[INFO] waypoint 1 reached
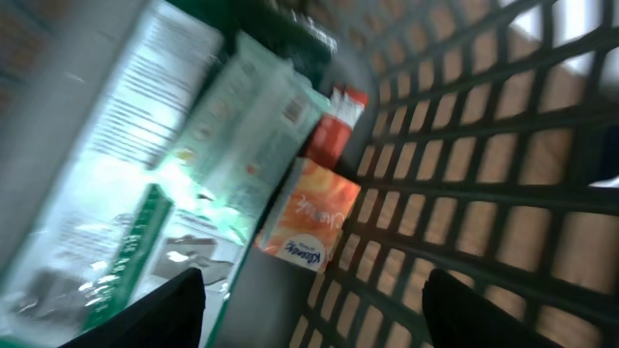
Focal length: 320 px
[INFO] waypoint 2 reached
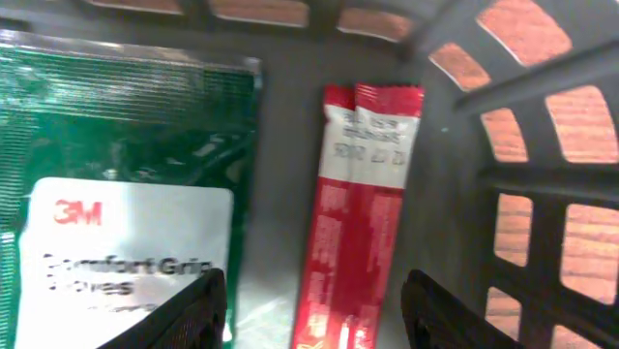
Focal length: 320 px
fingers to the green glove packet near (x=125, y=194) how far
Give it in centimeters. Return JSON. {"answer_cm": 6.6}
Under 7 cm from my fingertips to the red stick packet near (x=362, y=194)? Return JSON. {"answer": true}
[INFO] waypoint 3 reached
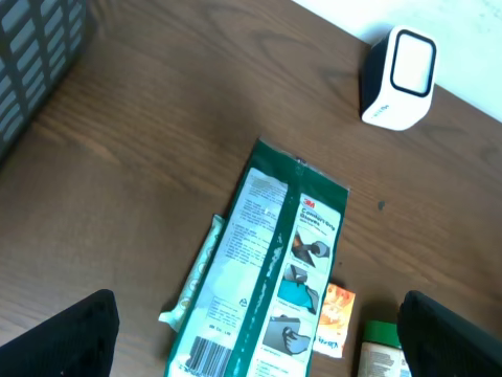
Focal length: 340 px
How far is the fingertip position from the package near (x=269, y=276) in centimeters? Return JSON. {"answer_cm": 26.8}
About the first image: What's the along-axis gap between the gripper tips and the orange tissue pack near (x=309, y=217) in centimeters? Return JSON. {"answer_cm": 11.7}
